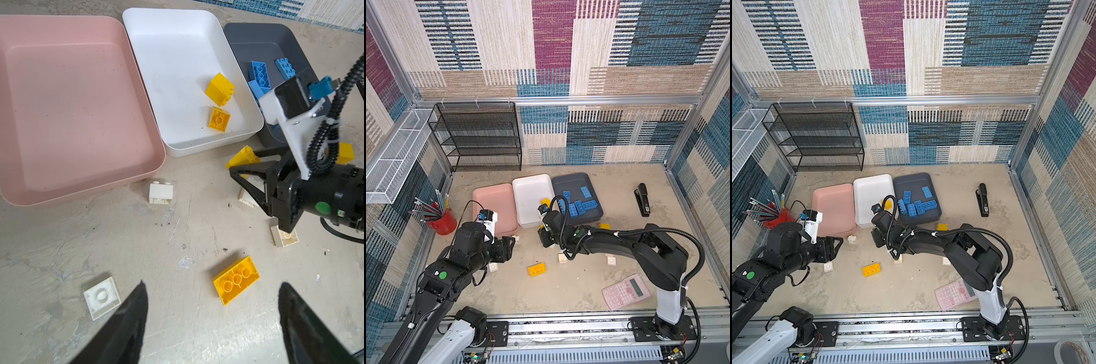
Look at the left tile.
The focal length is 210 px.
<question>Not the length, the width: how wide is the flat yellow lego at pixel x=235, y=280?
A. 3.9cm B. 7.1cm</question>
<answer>A</answer>
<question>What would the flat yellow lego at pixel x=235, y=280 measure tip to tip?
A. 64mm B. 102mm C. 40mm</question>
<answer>A</answer>
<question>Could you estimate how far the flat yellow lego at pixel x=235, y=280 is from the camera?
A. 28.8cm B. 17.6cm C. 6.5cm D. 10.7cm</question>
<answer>A</answer>
